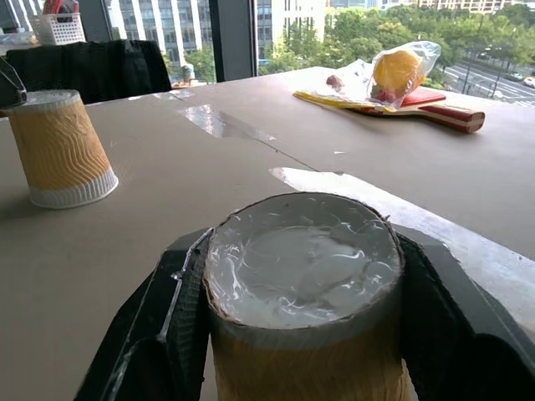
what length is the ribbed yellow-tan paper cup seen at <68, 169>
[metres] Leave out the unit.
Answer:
0.097
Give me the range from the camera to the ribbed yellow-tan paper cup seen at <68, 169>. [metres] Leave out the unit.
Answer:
0.274
